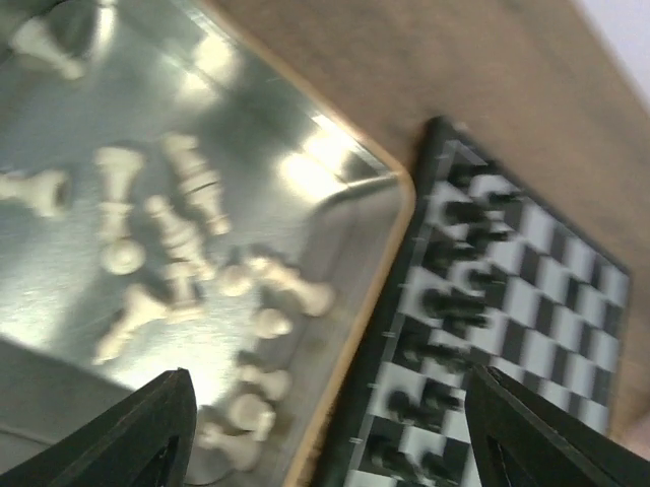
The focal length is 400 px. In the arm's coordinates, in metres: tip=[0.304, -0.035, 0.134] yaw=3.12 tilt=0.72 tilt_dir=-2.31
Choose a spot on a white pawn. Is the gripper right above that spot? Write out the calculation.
White pawn: at (274, 383)
Spot straight below the gripper: (210, 334)
Offset right in the image ≈ 0.031 m
Offset up in the image ≈ -0.026 m
Image right, in the arm's axes = (cos(yaw), sin(yaw)) = (cos(3.12), sin(3.12)) = (-1.000, 0.022)
Image up, in the arm's axes = (-sin(yaw), cos(yaw)) = (-0.022, -1.000)
Move = offset right · image right + offset up · image up = 0.031 · (-1.000, 0.022) + (-0.026) · (-0.022, -1.000) = (-0.030, 0.027) m
Goal = tip + move = (0.304, -0.035) + (-0.030, 0.027) = (0.274, -0.008) m
Length of the move = √((-0.030)² + 0.027²) = 0.040 m
Lined up (within 0.02 m)? 0.040 ≥ 0.02, so no
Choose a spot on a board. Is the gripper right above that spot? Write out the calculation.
Board: at (554, 315)
Spot straight below the gripper: (210, 334)
Offset right in the image ≈ 0.277 m
Offset up in the image ≈ -0.003 m
Image right, in the arm's axes = (cos(yaw), sin(yaw)) = (cos(3.12), sin(3.12)) = (-1.000, 0.022)
Image up, in the arm's axes = (-sin(yaw), cos(yaw)) = (-0.022, -1.000)
Move = offset right · image right + offset up · image up = 0.277 · (-1.000, 0.022) + (-0.003) · (-0.022, -1.000) = (-0.277, 0.009) m
Goal = tip + move = (0.304, -0.035) + (-0.277, 0.009) = (0.027, -0.026) m
Length of the move = √((-0.277)² + 0.009²) = 0.277 m
Lined up (within 0.02 m)? 0.277 ≥ 0.02, so no
